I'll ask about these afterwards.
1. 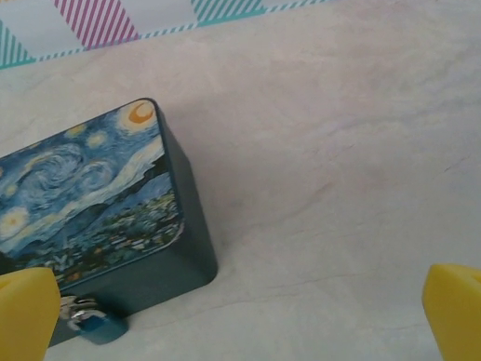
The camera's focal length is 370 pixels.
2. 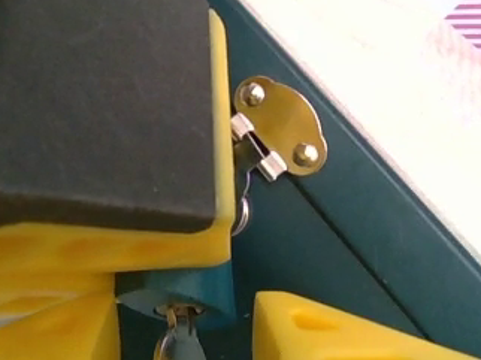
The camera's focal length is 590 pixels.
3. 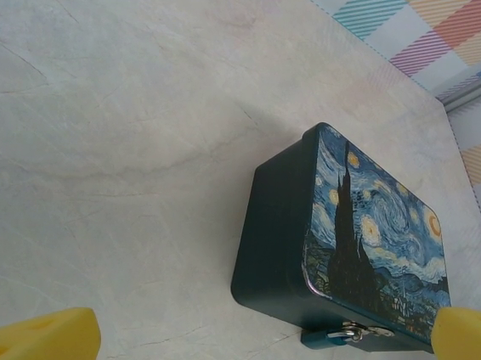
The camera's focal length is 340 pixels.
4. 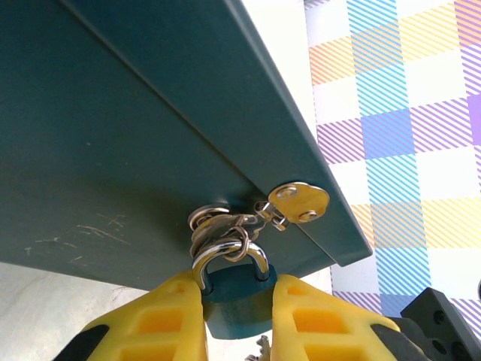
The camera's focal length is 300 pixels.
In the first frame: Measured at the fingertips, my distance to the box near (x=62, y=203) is one hundred eighty-five millimetres.
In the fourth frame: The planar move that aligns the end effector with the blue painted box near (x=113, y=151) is twenty-five millimetres left and fifty-two millimetres up.
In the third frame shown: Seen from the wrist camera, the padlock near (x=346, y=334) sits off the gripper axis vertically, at one hundred eighteen millimetres down.
